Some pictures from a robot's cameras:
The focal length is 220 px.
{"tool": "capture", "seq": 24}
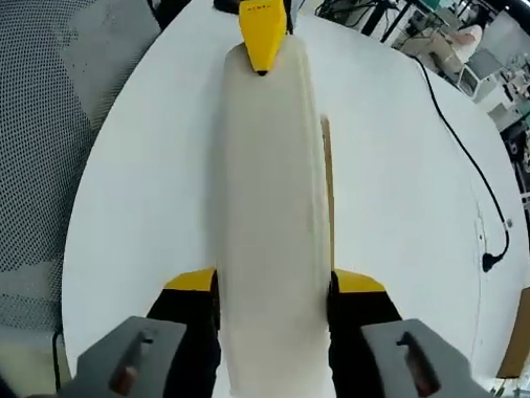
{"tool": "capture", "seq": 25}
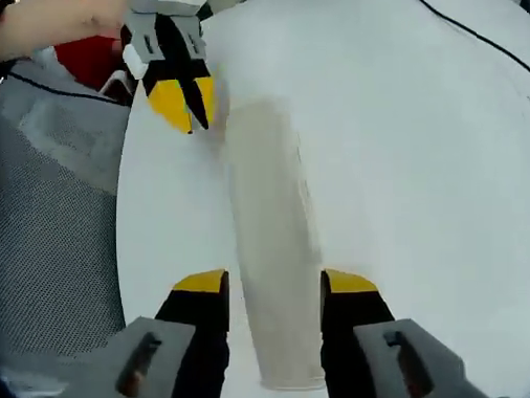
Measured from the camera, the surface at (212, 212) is 0.209 m away.
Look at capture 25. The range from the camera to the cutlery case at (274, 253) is 0.178 m.
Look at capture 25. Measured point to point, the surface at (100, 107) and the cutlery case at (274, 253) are 0.360 m apart.
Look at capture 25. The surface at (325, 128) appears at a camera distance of 0.195 m.
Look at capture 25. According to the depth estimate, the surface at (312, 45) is 0.231 m from the camera.
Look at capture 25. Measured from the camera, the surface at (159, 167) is 0.253 m away.
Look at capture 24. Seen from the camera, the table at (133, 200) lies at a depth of 0.172 m.
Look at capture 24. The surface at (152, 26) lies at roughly 0.233 m from the camera.
